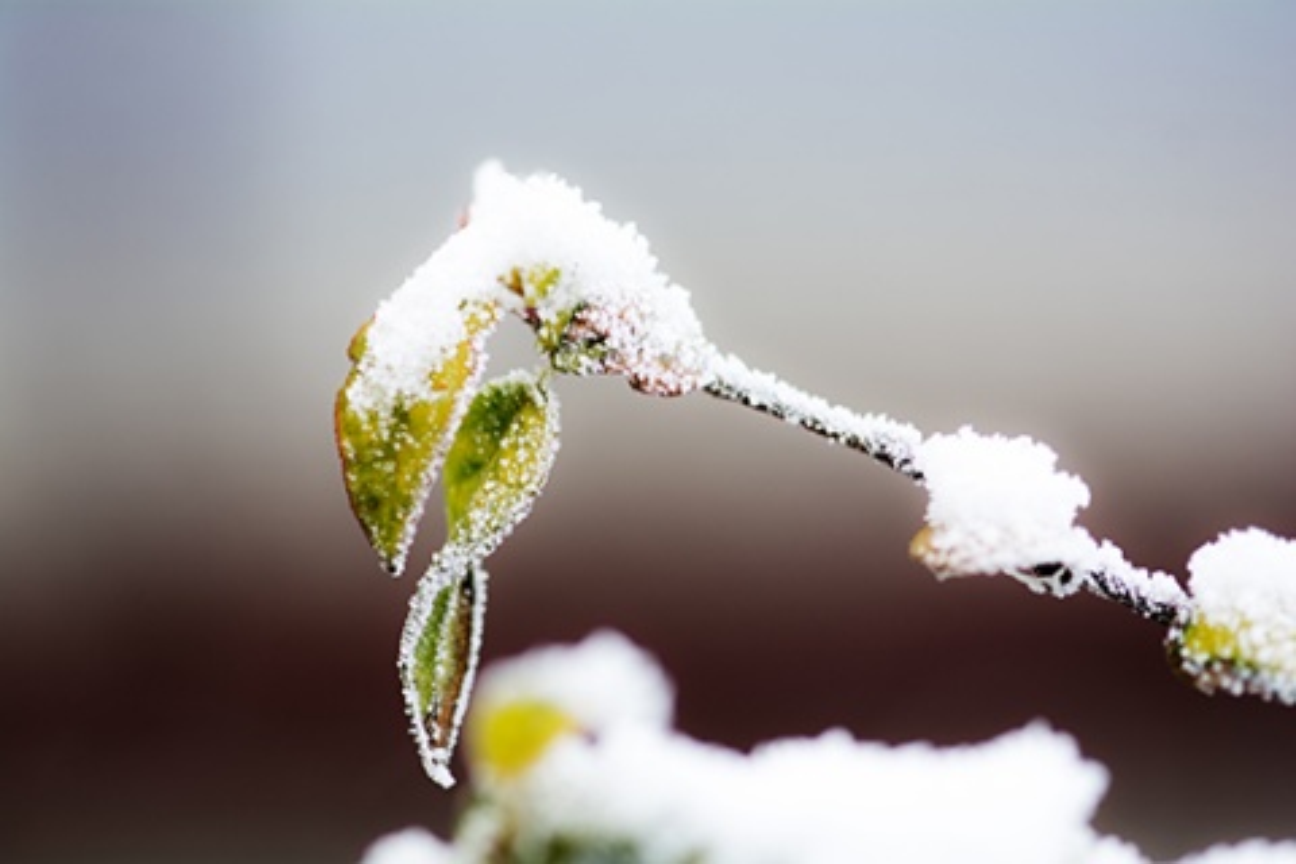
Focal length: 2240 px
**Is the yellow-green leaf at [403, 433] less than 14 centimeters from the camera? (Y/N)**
N.

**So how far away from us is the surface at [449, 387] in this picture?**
19.6 centimeters.

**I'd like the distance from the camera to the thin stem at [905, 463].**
20.7 centimeters.

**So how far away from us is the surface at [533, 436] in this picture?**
20.5 centimeters.

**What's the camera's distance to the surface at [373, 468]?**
19.7 centimeters.

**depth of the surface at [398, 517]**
19.8 centimeters.

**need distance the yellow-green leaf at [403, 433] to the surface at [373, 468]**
0.4 centimeters.

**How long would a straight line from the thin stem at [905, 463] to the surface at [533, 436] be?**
3.5 centimeters.

